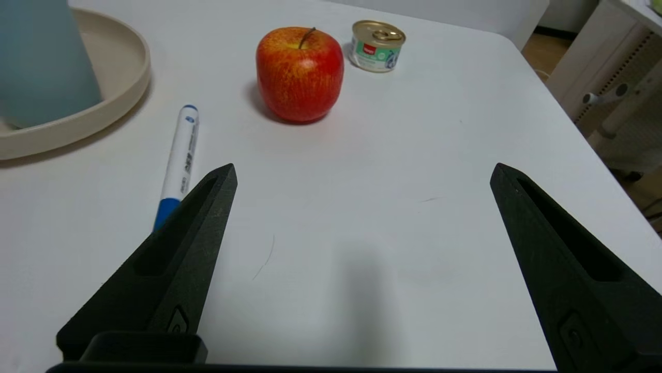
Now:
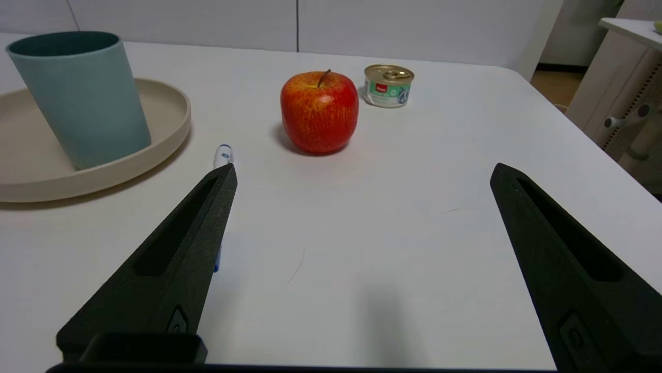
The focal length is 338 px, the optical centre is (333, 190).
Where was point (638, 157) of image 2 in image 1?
[607, 136]
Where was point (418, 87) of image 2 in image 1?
[409, 49]
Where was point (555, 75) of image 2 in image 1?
[542, 39]
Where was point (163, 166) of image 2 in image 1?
[119, 125]
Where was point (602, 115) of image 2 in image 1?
[581, 89]
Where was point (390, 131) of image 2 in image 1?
[374, 101]
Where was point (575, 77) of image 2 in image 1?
[562, 44]
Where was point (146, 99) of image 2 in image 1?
[95, 38]
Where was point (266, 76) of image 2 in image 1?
[241, 20]
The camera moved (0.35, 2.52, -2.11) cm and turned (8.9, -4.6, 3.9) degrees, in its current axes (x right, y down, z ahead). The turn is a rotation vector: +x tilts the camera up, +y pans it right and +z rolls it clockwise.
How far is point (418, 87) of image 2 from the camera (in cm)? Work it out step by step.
Match in image 1: (409, 49)
Lens distortion: small
Corrected for the turn = (409, 49) rotated by (-8.9, 4.6, -3.9) degrees = (426, 100)
Shift in y = 100 - 87 = 13 px
Pixels from centre = 100 - 190 = -90 px
Depth = (focal length * move down - pixels from centre * move ahead) / shift = (338 * 2.52 - (-90) * (-2.11)) / 13 = (851.76 - 189.9) / 13 = 661.86 / 13 = 50.9 cm
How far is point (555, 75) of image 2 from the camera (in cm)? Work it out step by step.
Match in image 1: (542, 39)
Lens distortion: small
Corrected for the turn = (542, 39) rotated by (-8.9, 4.6, -3.9) degrees = (558, 78)
Shift in x = 558 - 555 = 3 px, too small to triangulate
Depth ~ 256.3 cm
